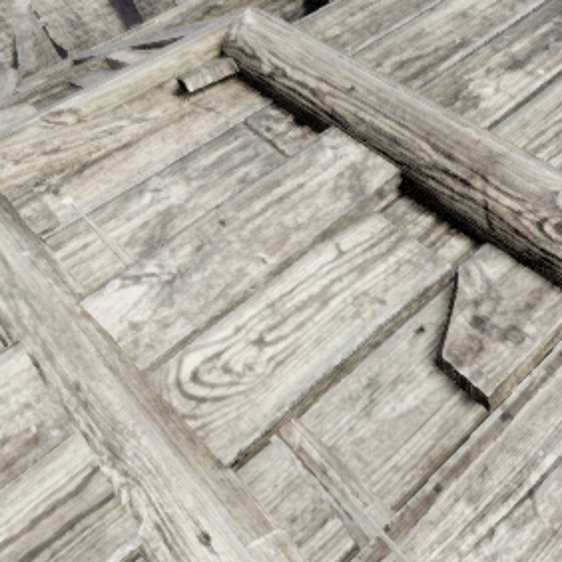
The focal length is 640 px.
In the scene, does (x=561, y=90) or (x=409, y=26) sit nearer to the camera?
(x=561, y=90)

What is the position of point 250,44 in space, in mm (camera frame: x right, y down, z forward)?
(-201, -1584, 4093)

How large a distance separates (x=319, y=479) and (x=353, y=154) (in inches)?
69.3

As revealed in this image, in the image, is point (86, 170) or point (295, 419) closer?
point (295, 419)

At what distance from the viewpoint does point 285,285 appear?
3.20 metres

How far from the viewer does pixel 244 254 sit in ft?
10.9

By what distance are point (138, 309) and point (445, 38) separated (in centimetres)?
283

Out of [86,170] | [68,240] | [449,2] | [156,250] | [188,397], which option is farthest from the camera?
[449,2]

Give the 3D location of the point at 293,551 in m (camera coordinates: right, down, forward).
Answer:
(0.06, 0.99, 2.58)

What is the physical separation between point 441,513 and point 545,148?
217cm

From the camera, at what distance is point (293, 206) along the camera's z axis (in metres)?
3.44

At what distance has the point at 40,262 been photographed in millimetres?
3485

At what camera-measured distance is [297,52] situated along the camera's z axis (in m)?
3.89

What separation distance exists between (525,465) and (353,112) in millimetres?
2068

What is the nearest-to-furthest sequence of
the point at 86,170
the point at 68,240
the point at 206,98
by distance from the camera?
the point at 68,240 < the point at 86,170 < the point at 206,98

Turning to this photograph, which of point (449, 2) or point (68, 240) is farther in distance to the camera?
point (449, 2)

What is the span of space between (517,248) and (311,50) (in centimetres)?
181

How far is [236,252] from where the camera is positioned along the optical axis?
3.34m

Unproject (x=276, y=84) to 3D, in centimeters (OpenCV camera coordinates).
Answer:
(-3, -128, 400)

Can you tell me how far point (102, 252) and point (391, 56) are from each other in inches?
91.4

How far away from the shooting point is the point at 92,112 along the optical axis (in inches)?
160

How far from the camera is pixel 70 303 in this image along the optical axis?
330 centimetres

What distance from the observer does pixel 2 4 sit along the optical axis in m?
36.9
